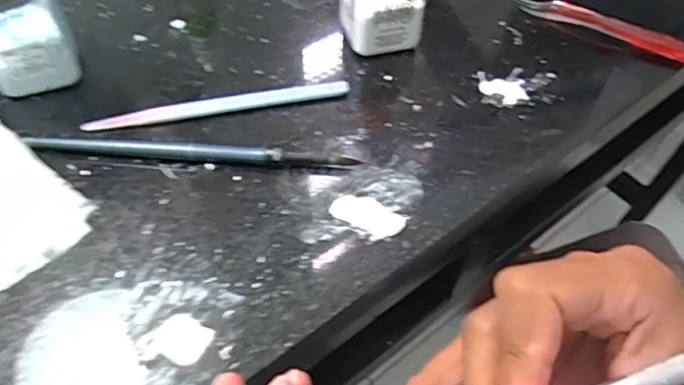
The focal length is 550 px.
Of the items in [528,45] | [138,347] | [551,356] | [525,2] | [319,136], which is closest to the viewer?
[551,356]

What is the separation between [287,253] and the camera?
9.92 inches

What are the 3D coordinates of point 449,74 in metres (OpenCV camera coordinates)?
(0.063, -0.069, 0.323)

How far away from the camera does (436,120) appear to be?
301mm

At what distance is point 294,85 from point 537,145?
0.449ft

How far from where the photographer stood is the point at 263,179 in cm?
27.6

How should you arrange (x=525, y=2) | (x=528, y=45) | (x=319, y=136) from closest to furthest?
(x=319, y=136) < (x=528, y=45) < (x=525, y=2)

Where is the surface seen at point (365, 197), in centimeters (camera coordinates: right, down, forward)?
(1.1, 0.3, 27.0)

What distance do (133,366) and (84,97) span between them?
0.527ft

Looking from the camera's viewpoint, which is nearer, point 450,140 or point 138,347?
point 138,347

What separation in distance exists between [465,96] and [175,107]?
0.16m

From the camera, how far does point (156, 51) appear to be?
329mm

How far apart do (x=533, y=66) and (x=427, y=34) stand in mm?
66

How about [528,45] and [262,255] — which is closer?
[262,255]

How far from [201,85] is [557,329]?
0.23 m

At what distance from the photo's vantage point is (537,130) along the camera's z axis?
297 millimetres

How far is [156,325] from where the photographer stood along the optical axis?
0.754ft

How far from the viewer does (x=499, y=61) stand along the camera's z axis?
1.085 feet

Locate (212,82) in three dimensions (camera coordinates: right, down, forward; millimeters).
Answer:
(-74, -63, 315)

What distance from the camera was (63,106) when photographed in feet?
0.98

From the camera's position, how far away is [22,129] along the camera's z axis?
287 millimetres

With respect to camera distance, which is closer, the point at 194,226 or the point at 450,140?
the point at 194,226

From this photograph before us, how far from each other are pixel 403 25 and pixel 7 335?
24.7 cm
